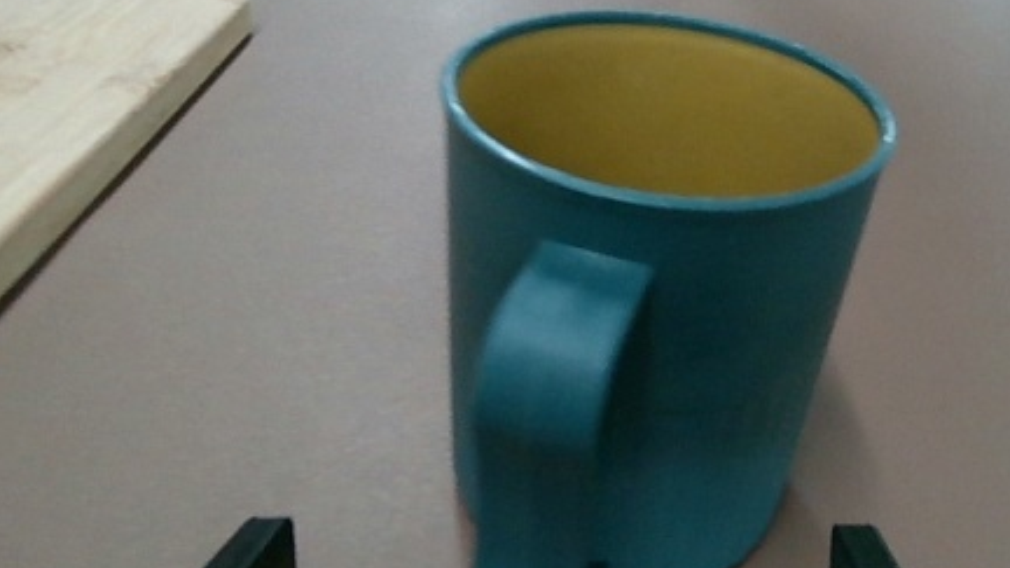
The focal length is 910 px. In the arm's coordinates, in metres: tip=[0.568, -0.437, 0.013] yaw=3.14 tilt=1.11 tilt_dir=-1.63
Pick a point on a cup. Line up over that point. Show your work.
Cup: pixel (587, 349)
Where the gripper would land: (567, 539)
Gap right in the picture ≈ 0.000 m
Gap up in the picture ≈ -0.014 m, after correcting for the viewing angle (in raw pixels, the point is above the landing spot)
Picture right, in the arm's axes = (cos(yaw), sin(yaw)) = (cos(3.14), sin(3.14)) = (-1.000, 0.002)
Picture up, in the arm's axes = (-sin(yaw), cos(yaw)) = (-0.002, -1.000)
Move = gap right × picture right + gap up × picture up = 0.000 × (-1.000, 0.002) + (-0.014) × (-0.002, -1.000) = (0.000, 0.014) m
New position = tip + move = (0.568, -0.437) + (0.000, 0.014) = (0.568, -0.423) m
Distance to move = √(0.000² + 0.014²) = 0.014 m
Lined up already (within 0.02 m)? 0.014 < 0.02, so yes
